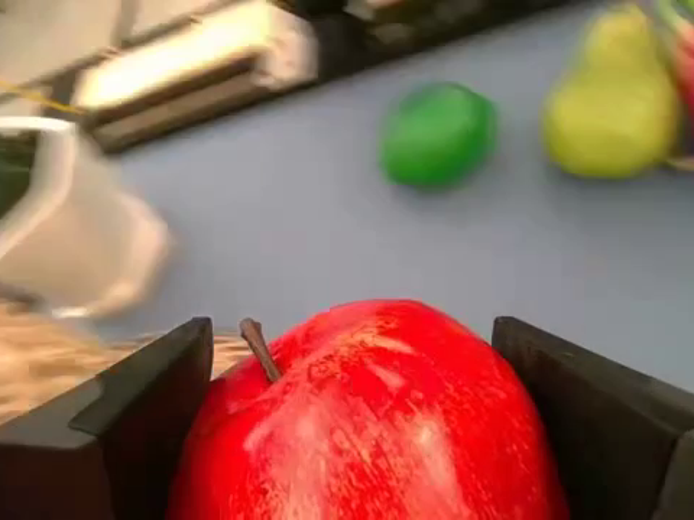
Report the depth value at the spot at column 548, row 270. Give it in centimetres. 31.1 cm.
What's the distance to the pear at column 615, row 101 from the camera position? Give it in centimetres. 27.7 cm.
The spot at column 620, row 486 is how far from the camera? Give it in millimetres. 71 mm.
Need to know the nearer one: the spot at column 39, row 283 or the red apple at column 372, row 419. The red apple at column 372, row 419.
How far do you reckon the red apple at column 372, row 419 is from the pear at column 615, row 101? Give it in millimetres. 280 mm.
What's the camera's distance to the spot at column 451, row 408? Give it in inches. 2.8 in.
